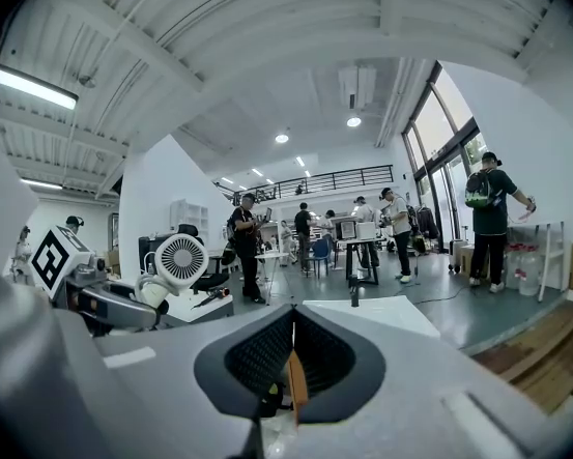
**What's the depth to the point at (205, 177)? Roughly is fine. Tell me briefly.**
Depth: 14 feet.

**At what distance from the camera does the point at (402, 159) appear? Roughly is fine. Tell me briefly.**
15 feet from the camera.

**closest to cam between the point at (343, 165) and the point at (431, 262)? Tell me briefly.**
Looks like the point at (431, 262).

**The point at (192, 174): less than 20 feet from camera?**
Yep

